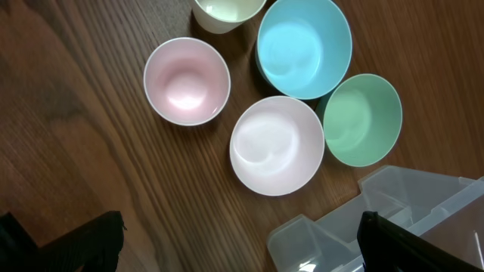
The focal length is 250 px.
### Do I correct left or right to get aligned with the light blue cup at pixel <305, 46>?
right

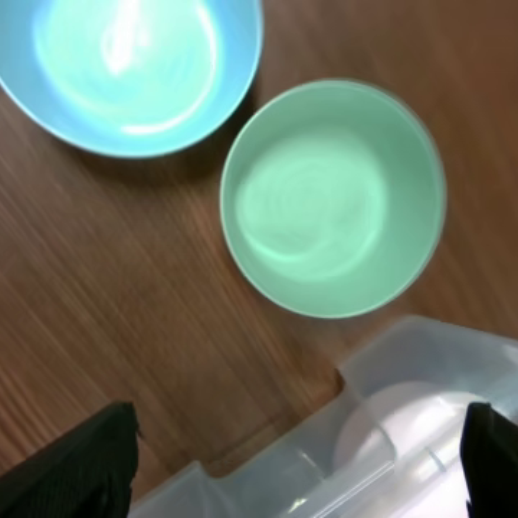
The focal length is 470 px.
### Do I correct left or right to get aligned with the light blue cup at pixel <124, 71>?
left

